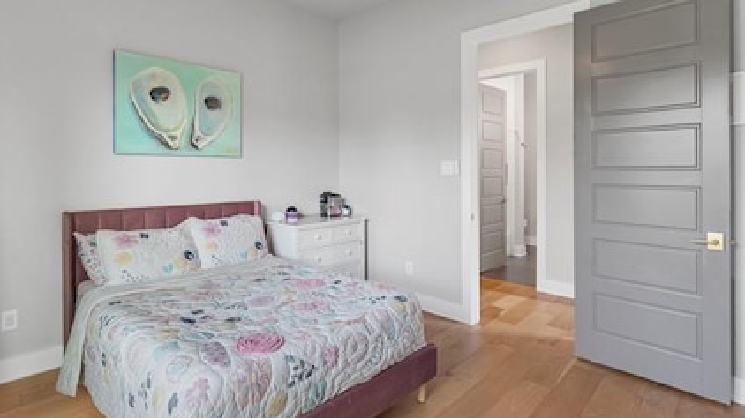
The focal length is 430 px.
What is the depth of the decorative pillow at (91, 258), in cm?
273.6
